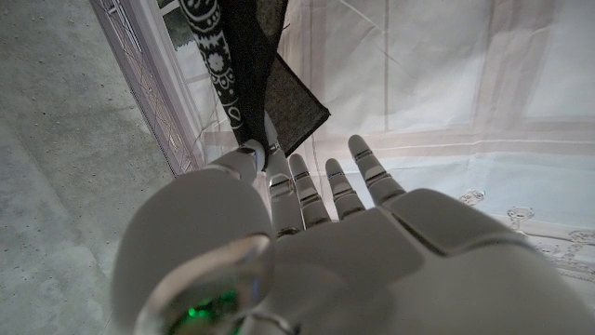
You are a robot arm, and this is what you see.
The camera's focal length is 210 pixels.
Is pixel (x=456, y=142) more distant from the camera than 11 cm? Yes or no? Yes
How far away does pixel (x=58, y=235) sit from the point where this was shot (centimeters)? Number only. 52.1
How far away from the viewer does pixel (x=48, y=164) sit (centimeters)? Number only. 49.9
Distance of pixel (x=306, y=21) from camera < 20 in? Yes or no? Yes
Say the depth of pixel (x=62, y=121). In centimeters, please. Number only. 51.6
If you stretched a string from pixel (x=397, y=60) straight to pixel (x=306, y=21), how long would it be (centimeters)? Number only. 13.8
